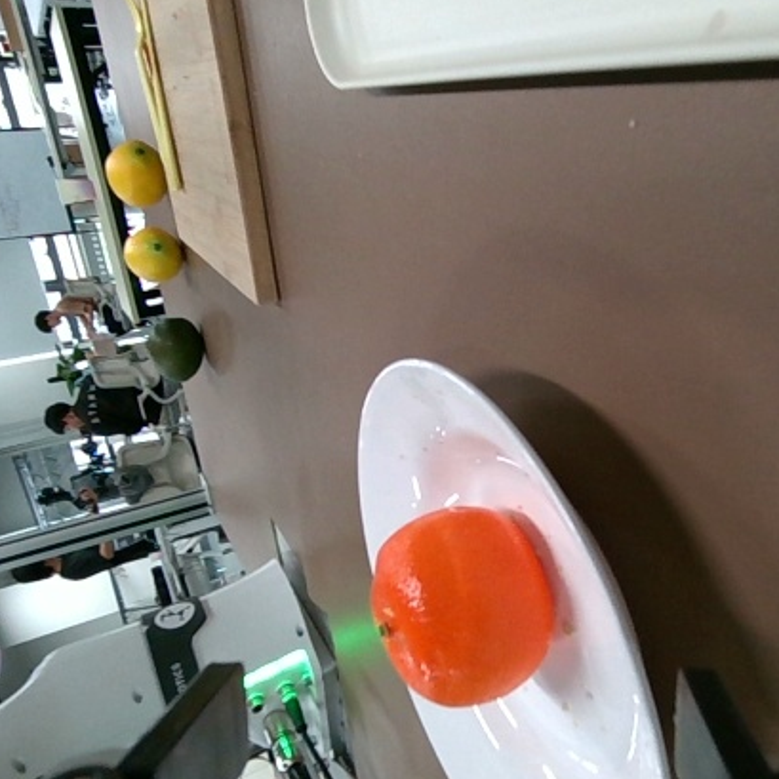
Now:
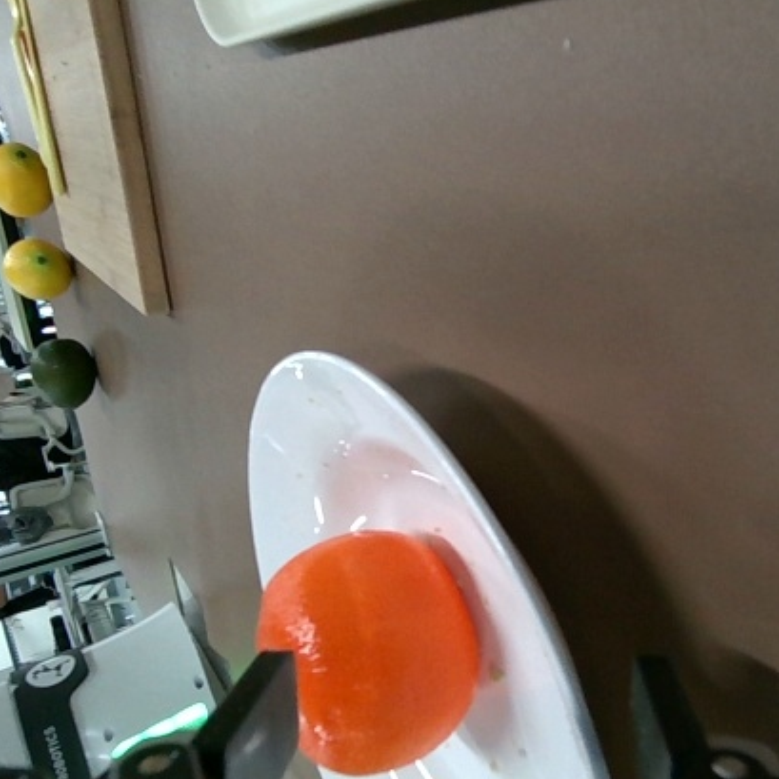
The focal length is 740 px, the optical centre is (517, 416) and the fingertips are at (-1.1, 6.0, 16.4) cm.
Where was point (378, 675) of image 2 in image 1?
[471, 625]
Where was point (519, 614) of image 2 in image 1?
[588, 581]
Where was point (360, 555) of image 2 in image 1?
[457, 527]
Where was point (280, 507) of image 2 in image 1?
[384, 483]
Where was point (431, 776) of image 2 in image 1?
[511, 713]
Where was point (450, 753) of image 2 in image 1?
[527, 694]
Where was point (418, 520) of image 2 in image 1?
[503, 499]
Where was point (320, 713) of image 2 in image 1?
[425, 654]
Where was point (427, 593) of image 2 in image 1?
[511, 560]
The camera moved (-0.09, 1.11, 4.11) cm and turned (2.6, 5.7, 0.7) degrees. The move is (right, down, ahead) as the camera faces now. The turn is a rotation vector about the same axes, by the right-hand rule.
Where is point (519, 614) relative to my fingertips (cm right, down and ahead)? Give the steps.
Match in image 1: (588, 581)
Lens distortion: small
With the camera's turn undone = (588, 581) rotated by (-2.6, -5.7, -0.7) degrees = (517, 615)
Parallax in x = 517 − 519 = -2 px, too small to triangulate
Depth ≈ 20.0 cm
Right of the camera = (x − centre x) × depth / focal length = (519 − 517) × 20.0 / 740 = 0.1 cm
Down from the camera = (y − centre y) × depth / focal length = (614 − 416) × 20.0 / 740 = 5.4 cm
Offset = (right, down, depth) − fingertips = (0.1, 5.4, 20.0) − (-1.1, 6.0, 16.4) = (1.2, -0.6, 3.6) cm
Between the fingers? no
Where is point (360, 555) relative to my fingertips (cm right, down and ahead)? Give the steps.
Match in image 1: (457, 527)
Lens distortion: small
With the camera's turn undone = (457, 527) rotated by (-2.6, -5.7, -0.7) degrees = (383, 565)
Parallax in x = 383 − 360 = 23 px
Pixels from centre = 383 − 517 = -134 px
Depth = (focal length × move right − pixels from centre × move ahead) / parallax = (740 × (-0.09) − (-134) × 4.11) / 23 = (-66.6 − (-550.74)) / 23 = 484.14 / 23 = 21.0 cm
Right of the camera = (x − centre x) × depth / focal length = (360 − 517) × 21.0 / 740 = -4.5 cm
Down from the camera = (y − centre y) × depth / focal length = (555 − 416) × 21.0 / 740 = 3.9 cm
Offset = (right, down, depth) − fingertips = (-4.5, 3.9, 21.0) − (-1.1, 6.0, 16.4) = (-3.4, -2.1, 4.6) cm
Between the fingers? no
